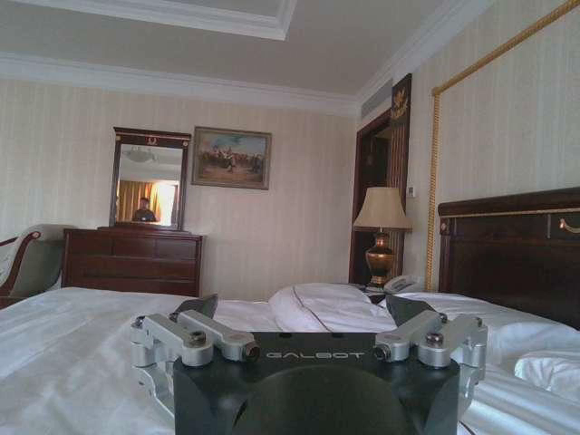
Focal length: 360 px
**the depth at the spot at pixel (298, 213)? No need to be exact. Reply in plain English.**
From the lens, the spot at pixel (298, 213) is about 387 centimetres away.

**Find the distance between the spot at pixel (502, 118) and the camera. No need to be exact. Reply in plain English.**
The estimated depth of the spot at pixel (502, 118) from the camera is 183 centimetres.

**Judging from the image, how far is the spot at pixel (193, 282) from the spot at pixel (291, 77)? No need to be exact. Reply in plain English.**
A straight line from the spot at pixel (193, 282) to the spot at pixel (291, 77) would be 222 centimetres long.

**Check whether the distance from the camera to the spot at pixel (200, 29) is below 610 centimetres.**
Yes

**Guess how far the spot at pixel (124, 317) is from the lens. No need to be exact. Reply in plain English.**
The spot at pixel (124, 317) has a depth from the camera of 125 centimetres.

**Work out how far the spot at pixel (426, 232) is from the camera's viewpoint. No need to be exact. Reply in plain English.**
The camera sees the spot at pixel (426, 232) at a depth of 245 centimetres.

